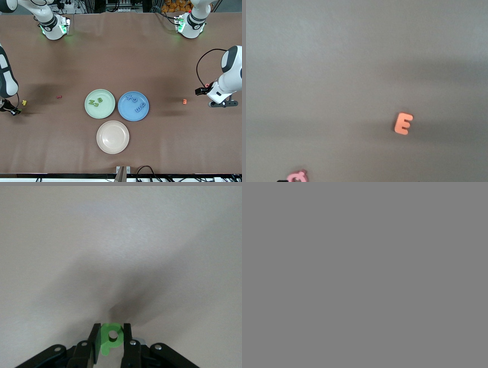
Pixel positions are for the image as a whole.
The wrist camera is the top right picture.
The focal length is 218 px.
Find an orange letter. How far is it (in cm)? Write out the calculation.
Location: (402, 123)
Edge pixels: (400, 133), (406, 112)
Size in the image = sqrt((406 - 400)**2 + (133 - 112)**2) = 22 px
True size ~ 3.3 cm
Distance = focal length * true size / size in the image = 218 * 3.3 / 22 = 32.7 cm
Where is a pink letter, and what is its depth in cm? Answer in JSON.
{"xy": [297, 181], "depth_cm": 36.9}
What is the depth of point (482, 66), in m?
0.305
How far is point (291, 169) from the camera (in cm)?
36.4
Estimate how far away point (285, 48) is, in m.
0.313
